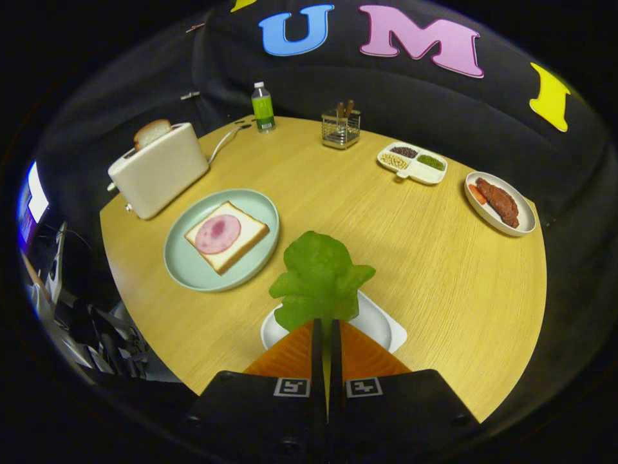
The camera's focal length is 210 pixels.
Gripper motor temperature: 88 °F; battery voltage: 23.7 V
Q1. So how far away from us is the point at (485, 276) in this picture?
A1. 0.230 meters

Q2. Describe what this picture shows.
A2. A gripper holds a green leaf over a wooden table set with a toaster, a plate of bread and ham, a bottle and several dishes of food.

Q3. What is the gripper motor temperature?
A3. The gripper motor temperature is 88 °F.

Q4. For the green bottle at (262, 107) and the round wooden table at (440, 277), how much farther from the camera is the first?
A4. 0.306 meters

Q5. How much distance separates the camera from the pale green plate at (186, 267)?
A5. 0.282 meters

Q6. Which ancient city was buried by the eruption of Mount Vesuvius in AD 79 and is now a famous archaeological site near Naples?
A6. Pompeii was buried by the eruption of Mount Vesuvius in AD 79.

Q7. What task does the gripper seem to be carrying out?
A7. It seems to be making a sandwich by picking up a lettuce leaf to add to it.

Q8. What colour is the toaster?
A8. The toaster is white.

Q9. Between the white toaster at (160, 171) and the white tray at (379, 322), which is further from where the shot was taken?
A9. the white toaster

